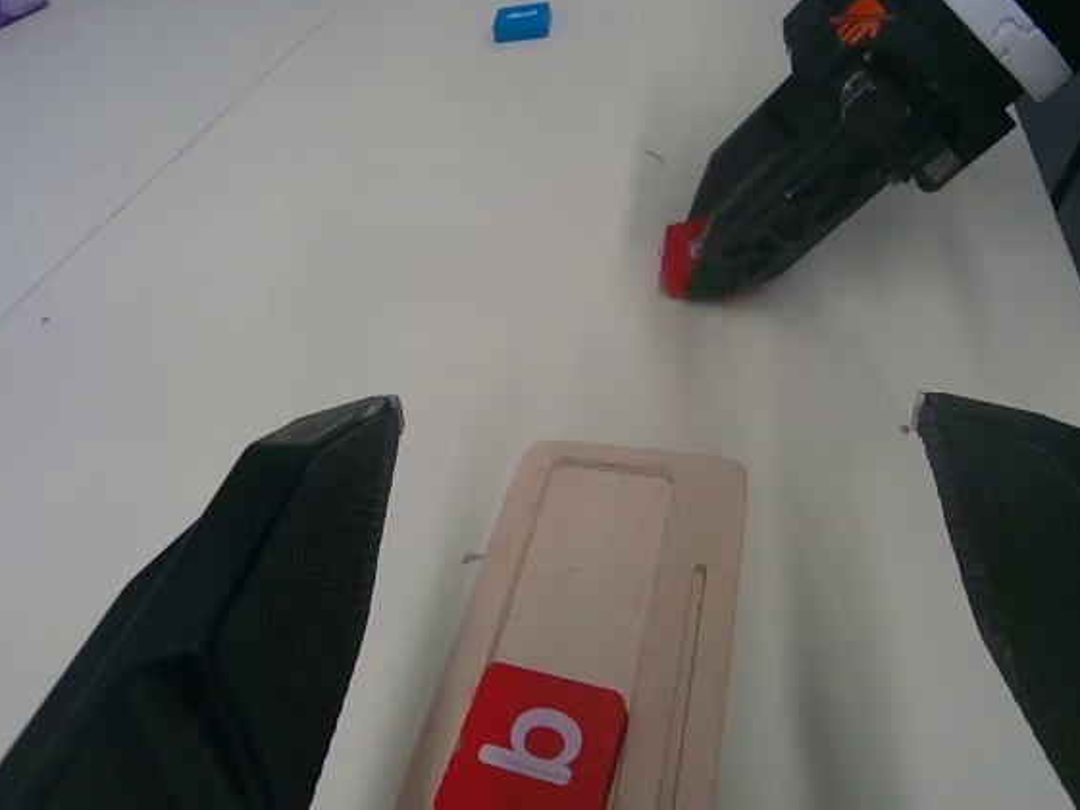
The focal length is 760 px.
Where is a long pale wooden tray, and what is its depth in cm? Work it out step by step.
Location: (609, 578)
Opposite edges: (464, 623), (730, 651)
Span in pixels = √((730 - 464)² + (651 - 623)²) = 267 px
True span ≈ 6.0 cm
Depth = focal length × true span / span in pixels = 760 × 6.0 / 267 = 17.1 cm
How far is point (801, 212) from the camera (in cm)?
21.7
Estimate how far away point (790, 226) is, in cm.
22.1
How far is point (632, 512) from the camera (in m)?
0.190
